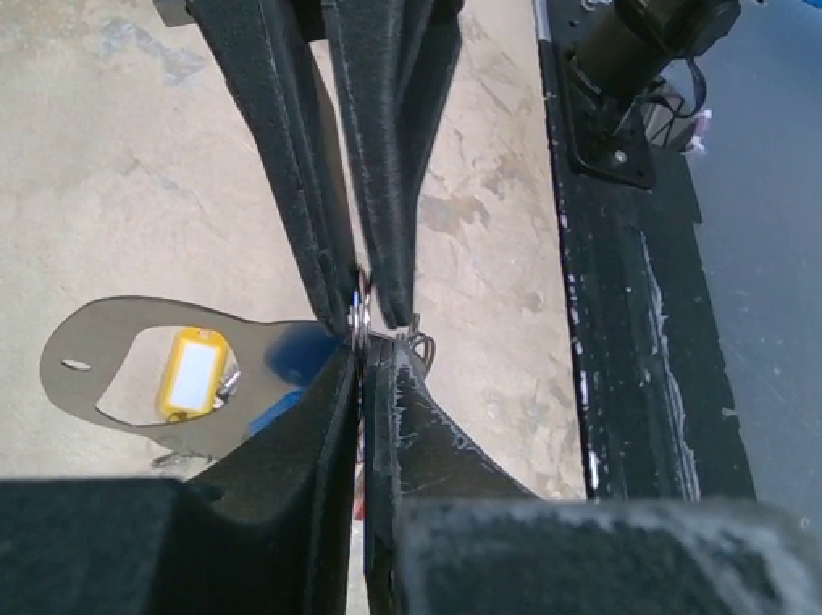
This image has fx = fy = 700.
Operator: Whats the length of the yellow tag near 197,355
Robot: about 4.1cm
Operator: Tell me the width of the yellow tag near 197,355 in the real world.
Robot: about 2.3cm
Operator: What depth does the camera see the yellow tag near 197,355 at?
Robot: about 30.5cm
